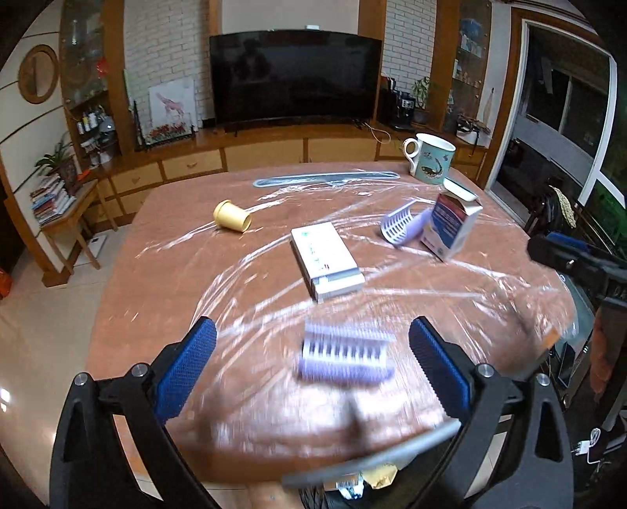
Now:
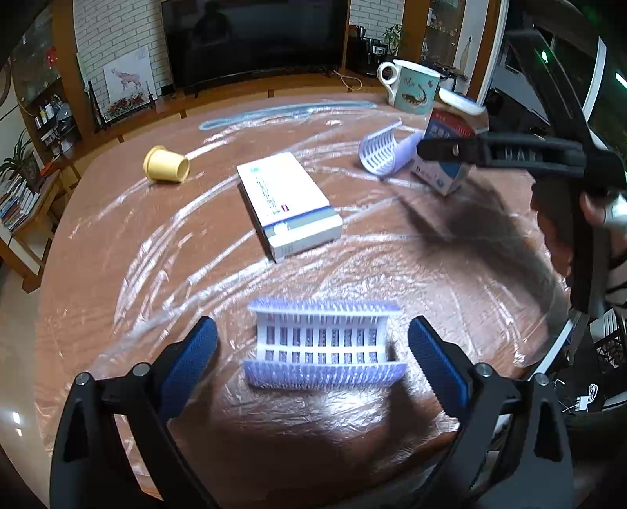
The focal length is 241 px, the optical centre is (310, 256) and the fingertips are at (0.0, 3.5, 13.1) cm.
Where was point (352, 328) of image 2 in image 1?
[364, 347]
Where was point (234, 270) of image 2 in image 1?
[288, 304]
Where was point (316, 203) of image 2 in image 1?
[348, 265]
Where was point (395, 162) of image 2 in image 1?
[407, 235]
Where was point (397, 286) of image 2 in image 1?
[398, 326]
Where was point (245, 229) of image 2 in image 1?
[296, 277]
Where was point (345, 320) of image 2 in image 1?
[361, 341]
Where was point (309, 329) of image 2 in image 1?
[337, 346]
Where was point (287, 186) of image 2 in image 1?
[328, 250]
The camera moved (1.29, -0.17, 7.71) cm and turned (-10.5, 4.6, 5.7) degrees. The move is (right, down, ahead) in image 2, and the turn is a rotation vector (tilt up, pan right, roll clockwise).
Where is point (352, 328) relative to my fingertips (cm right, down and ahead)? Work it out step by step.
Match in image 1: (364, 347)
Lens distortion: too large to triangulate
Depth by eye ≈ 12.5 cm
Right of the camera ≈ 2.2 cm
Down from the camera ≈ 3.9 cm
From the fingertips = (right, down, depth) - fingertips = (2.2, 3.9, 12.5) - (0.0, 3.5, 13.1) = (2.2, 0.4, -0.6) cm
If I closed now, would that point be between the fingertips? maybe
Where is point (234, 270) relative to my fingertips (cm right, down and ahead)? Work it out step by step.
Match in image 1: (288, 304)
Lens distortion: small
Without the rotation = (288, 304) rotated by (10.5, -4.6, -5.7) degrees = (272, 262)
Disparity in x = 272 - 234 = 38 px
Pixels from centre = 272 - 310 = -38 px
Depth = (focal length · move right - pixels from centre · move ahead) / disparity = (241 · 1.29 - (-38) · 7.71) / 38 = (310.89 - (-292.98)) / 38 = 603.87 / 38 = 15.9 cm
Right of the camera ≈ -5.2 cm
Down from the camera ≈ 1.0 cm
From the fingertips = (right, down, depth) - fingertips = (-5.2, 1.0, 15.9) - (0.0, 3.5, 13.1) = (-5.2, -2.5, 2.8) cm
If I closed now, would that point be between the fingertips? no
